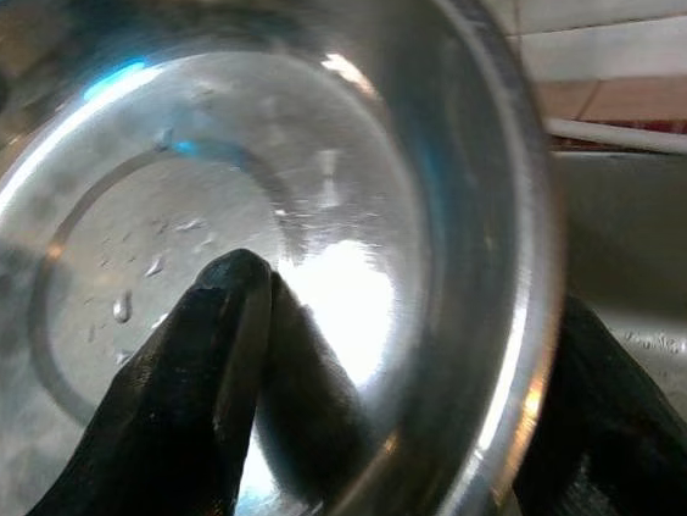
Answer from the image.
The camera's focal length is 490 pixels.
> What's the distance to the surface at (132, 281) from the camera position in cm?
around 12.1 cm
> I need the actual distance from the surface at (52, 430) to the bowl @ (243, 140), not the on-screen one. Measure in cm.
around 8.2 cm
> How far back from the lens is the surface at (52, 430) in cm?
around 11.3 cm
